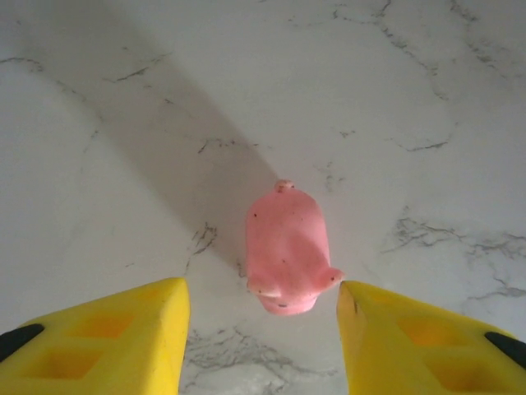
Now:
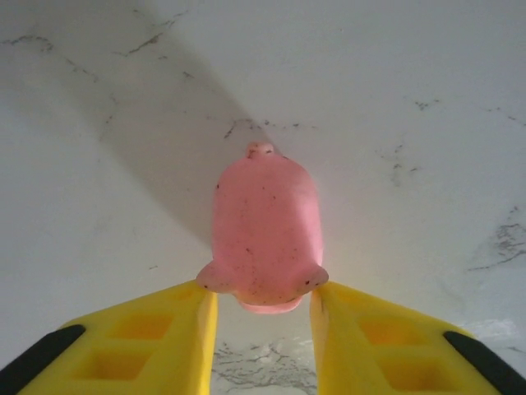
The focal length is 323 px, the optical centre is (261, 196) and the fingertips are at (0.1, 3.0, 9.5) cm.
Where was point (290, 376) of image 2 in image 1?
[252, 354]
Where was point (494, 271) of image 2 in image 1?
[397, 252]
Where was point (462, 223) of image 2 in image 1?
[374, 218]
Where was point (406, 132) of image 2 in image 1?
[334, 152]
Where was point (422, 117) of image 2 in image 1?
[344, 142]
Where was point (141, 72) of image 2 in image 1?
[127, 97]
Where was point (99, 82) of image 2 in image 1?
[86, 102]
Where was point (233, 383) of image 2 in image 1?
[201, 367]
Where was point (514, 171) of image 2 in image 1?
[404, 181]
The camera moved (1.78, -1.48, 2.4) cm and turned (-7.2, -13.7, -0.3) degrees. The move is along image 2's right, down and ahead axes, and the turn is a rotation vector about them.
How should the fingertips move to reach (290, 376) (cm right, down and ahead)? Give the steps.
Match in image 1: (252, 354)
Lens distortion: small
Without the rotation = (252, 354) rotated by (7.2, 13.7, 0.3) degrees = (328, 309)
Disparity in y = 309 − 376 = -67 px
Pixels from centre = 309 − 196 = 113 px
Depth = (focal length × move down − pixels from centre × move ahead) ÷ disparity = (323 × (-1.48) − 113 × 2.4) ÷ (-67) = (-478.04 − 271.2) ÷ (-67) = -749.24 ÷ (-67) = 11.2 cm
Right of the camera = (x − centre x) × depth ÷ focal length = (290 − 261) × 11.2 ÷ 323 = 1.0 cm
Down from the camera = (y − centre y) × depth ÷ focal length = (376 − 196) × 11.2 ÷ 323 = 6.2 cm
Offset = (right, down, depth) − fingertips = (1.0, 6.2, 11.2) − (0.1, 3.0, 9.5) = (0.9, 3.2, 1.7) cm
Is that point where the fingertips would close? no
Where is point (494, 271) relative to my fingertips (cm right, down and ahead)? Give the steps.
Match in image 1: (397, 252)
Lens distortion: small
Without the rotation = (397, 252) rotated by (7.2, 13.7, 0.3) degrees = (497, 217)
Disparity in y = 217 − 271 = -54 px
Pixels from centre = 217 − 196 = 21 px
Depth = (focal length × move down − pixels from centre × move ahead) ÷ disparity = (323 × (-1.48) − 21 × 2.4) ÷ (-54) = (-478.04 − 50.4) ÷ (-54) = -528.44 ÷ (-54) = 9.8 cm
Right of the camera = (x − centre x) × depth ÷ focal length = (494 − 261) × 9.8 ÷ 323 = 7.1 cm
Down from the camera = (y − centre y) × depth ÷ focal length = (271 − 196) × 9.8 ÷ 323 = 2.3 cm
Offset = (right, down, depth) − fingertips = (7.1, 2.3, 9.8) − (0.1, 3.0, 9.5) = (7.0, -0.7, 0.3) cm
Is that point where the fingertips would close? no
